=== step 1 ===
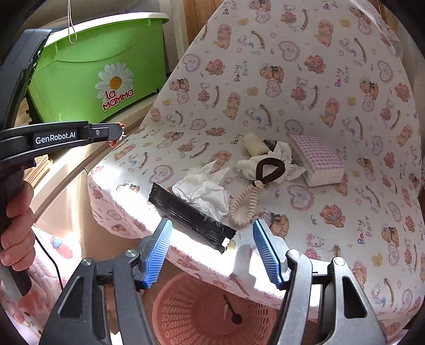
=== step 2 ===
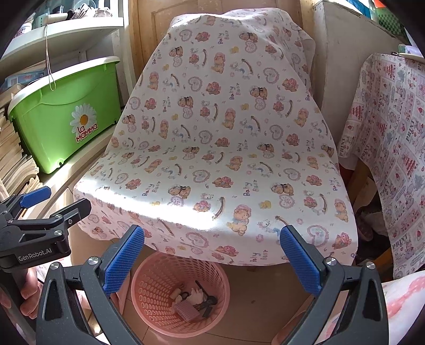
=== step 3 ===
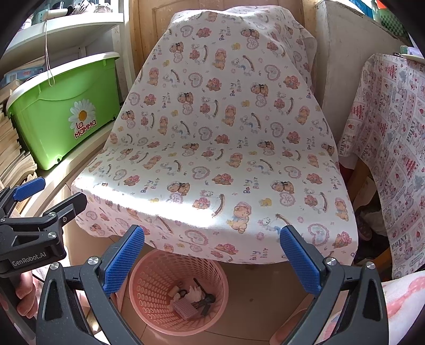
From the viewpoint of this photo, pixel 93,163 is 34 cm away.
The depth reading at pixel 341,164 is 43 cm.
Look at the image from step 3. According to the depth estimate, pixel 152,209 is 23 cm from the camera.
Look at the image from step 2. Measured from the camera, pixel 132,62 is 46 cm away.
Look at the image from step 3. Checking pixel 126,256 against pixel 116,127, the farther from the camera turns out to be pixel 116,127.
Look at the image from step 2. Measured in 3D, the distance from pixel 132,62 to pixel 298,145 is 65 cm.
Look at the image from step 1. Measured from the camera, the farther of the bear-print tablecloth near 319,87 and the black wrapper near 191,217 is the bear-print tablecloth.
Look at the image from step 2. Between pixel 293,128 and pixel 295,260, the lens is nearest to pixel 295,260.
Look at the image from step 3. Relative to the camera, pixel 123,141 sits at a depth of 41 cm.
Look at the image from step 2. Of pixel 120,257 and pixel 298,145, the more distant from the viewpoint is pixel 298,145.
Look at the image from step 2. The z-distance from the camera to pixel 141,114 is 38 cm.
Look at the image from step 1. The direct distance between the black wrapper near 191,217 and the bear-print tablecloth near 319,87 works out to 25 cm.
